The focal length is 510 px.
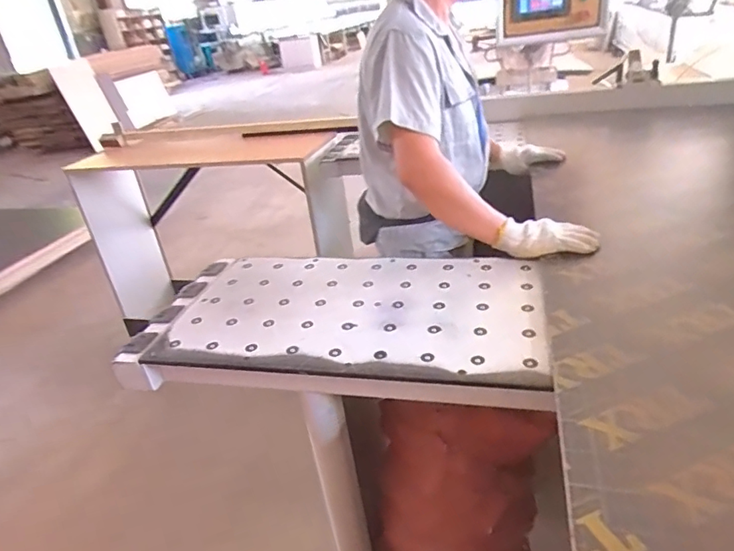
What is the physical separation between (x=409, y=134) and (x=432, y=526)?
2.643ft

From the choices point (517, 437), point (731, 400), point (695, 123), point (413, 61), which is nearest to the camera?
point (731, 400)

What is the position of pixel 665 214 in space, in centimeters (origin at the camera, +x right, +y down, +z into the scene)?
(70.5, -14.5, 120.0)

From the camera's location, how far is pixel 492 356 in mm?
794

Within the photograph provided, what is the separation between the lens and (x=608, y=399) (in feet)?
2.18

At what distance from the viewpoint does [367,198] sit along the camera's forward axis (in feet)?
4.70

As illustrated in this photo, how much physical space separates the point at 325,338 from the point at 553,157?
1.05 m

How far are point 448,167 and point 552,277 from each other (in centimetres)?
28.9

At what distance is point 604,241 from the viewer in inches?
41.90

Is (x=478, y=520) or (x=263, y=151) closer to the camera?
(x=478, y=520)

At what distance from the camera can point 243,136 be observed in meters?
2.50

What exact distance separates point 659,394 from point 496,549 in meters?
0.60

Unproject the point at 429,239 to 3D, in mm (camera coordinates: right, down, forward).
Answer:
(162, -95, 1330)

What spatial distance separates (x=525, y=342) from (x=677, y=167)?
1108 millimetres

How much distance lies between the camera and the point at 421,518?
106.7 cm

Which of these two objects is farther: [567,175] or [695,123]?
[695,123]

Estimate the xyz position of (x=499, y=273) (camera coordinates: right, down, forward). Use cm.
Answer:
(26.7, -0.5, 102.7)

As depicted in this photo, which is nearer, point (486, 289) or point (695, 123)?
point (486, 289)

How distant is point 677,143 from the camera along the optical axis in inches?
70.31

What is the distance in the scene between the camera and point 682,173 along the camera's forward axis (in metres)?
1.50

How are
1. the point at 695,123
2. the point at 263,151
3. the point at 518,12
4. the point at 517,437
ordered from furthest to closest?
the point at 263,151 → the point at 518,12 → the point at 695,123 → the point at 517,437

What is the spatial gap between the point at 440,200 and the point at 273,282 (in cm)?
40.4

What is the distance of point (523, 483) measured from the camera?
0.95 meters
